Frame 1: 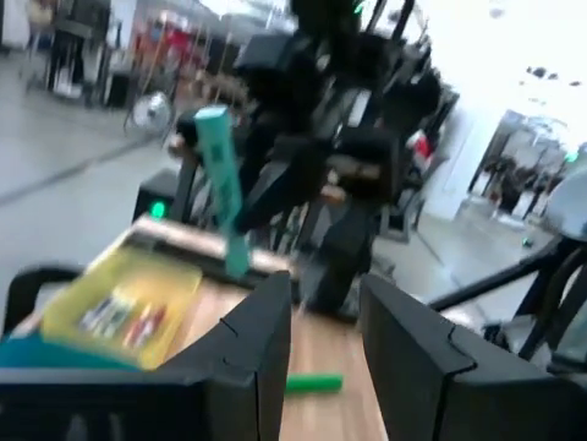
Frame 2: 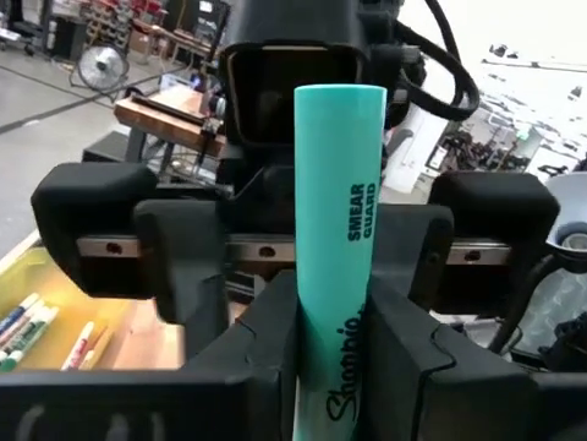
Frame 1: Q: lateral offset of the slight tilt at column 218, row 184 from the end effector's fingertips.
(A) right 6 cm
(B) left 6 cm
B
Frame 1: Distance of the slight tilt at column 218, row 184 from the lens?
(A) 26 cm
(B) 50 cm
A
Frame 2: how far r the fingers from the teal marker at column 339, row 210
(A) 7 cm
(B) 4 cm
B
